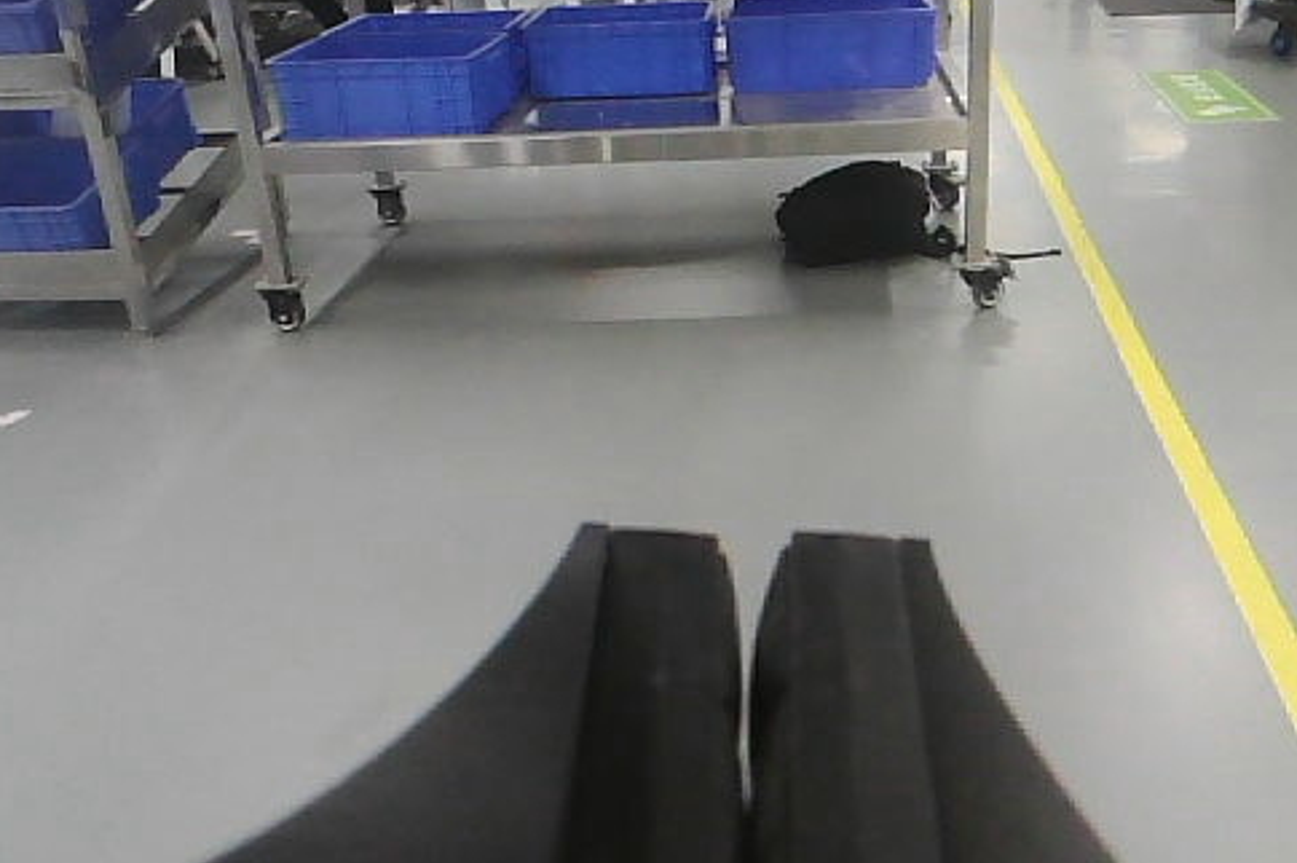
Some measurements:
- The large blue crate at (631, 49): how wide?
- That'd be about 0.20 m.
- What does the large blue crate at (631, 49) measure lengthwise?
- Best guess, 0.40 m.
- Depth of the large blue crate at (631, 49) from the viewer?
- Roughly 2.89 m from the viewpoint.
